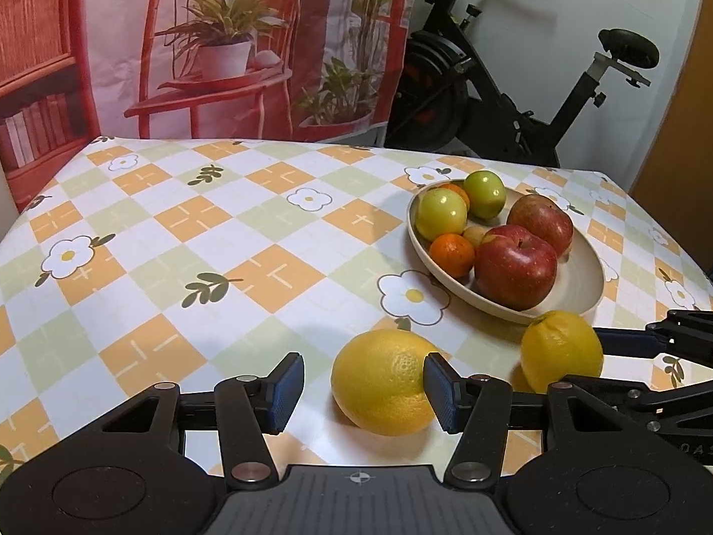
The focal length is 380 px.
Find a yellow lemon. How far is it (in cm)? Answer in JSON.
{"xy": [377, 372], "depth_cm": 16.5}
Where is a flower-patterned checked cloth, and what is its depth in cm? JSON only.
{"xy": [189, 263], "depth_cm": 27.1}
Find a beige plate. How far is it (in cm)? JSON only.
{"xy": [577, 288], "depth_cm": 30.6}
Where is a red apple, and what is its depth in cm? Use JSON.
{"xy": [513, 266], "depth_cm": 24.0}
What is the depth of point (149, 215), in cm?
30.7
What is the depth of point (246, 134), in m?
0.878
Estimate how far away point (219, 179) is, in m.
0.367
